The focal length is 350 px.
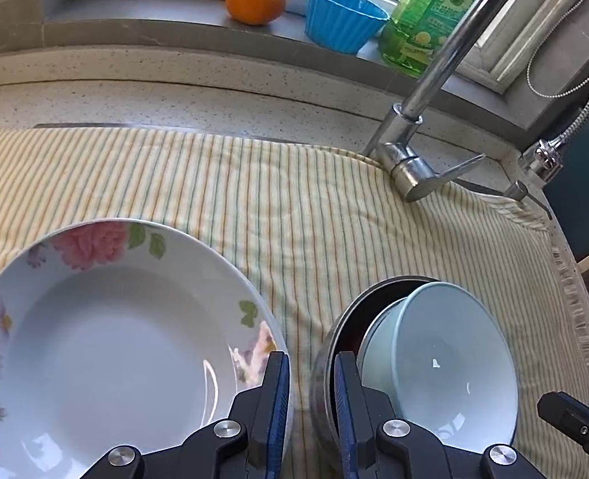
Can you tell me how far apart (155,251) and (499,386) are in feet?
0.727

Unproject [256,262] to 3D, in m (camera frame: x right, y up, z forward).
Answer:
(-0.028, -0.017, 0.260)

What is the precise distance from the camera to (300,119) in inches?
17.37

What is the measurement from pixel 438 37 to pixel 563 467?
56.8cm

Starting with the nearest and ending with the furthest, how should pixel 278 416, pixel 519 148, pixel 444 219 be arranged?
pixel 278 416 < pixel 444 219 < pixel 519 148

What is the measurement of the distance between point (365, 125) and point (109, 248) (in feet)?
1.330

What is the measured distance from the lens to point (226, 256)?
25.0cm

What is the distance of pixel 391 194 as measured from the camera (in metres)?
0.357

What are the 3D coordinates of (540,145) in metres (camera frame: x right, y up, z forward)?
(0.293, 0.122, 0.335)

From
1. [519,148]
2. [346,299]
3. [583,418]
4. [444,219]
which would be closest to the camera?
[583,418]

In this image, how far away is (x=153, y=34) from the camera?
357 millimetres

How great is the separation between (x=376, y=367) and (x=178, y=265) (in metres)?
0.122

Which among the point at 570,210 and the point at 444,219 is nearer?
the point at 444,219

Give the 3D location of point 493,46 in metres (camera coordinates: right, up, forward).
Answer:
(0.394, 0.406, 0.546)

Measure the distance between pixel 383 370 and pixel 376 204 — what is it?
0.693ft

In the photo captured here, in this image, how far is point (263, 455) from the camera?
69mm

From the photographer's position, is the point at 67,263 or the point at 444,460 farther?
the point at 67,263

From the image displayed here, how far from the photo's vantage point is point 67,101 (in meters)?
0.343

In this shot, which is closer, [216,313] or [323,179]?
[216,313]

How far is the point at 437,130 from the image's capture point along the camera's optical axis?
521 millimetres

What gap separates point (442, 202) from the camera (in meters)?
0.387

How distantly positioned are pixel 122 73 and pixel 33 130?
0.514 ft

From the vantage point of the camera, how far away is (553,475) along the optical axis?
0.749 ft
